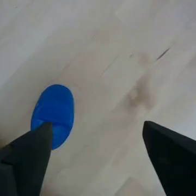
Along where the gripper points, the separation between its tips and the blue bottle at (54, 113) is 6.4 centimetres.
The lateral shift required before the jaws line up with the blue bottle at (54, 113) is 3.6 centimetres to the left.
